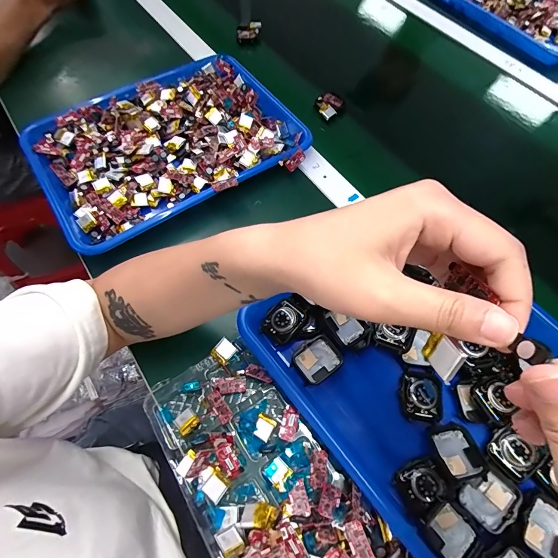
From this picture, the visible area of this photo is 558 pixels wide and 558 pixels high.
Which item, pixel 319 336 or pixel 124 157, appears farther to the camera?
pixel 124 157

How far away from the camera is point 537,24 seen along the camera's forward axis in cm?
63.8

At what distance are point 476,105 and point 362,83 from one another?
45.8 cm

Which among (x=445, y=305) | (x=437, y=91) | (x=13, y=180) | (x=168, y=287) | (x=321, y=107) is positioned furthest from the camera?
(x=437, y=91)

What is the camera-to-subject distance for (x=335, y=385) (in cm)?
31.5

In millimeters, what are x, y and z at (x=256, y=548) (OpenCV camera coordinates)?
(-17, 205, 260)

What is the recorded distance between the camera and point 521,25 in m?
0.644

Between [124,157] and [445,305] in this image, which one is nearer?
[445,305]

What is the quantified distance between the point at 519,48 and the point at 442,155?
0.930 meters

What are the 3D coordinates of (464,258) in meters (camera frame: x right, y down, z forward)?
(0.078, -0.009, 0.144)

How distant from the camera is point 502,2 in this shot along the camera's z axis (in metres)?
0.657

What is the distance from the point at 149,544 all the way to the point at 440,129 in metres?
1.646

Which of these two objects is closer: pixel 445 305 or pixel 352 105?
pixel 445 305

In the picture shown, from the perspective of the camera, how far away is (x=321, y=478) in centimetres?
29.1

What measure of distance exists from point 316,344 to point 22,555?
243mm

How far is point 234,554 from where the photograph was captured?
266 millimetres

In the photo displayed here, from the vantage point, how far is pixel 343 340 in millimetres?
323

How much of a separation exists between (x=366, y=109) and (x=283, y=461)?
1470 millimetres

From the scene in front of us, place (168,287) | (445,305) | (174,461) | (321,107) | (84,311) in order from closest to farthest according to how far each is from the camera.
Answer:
(445,305) → (168,287) → (84,311) → (174,461) → (321,107)

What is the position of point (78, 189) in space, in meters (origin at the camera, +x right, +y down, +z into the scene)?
(-0.250, -0.111, 0.425)

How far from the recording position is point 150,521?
1.047 ft

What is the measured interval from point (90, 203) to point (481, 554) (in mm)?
511

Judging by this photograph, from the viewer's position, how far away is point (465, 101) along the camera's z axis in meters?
1.354
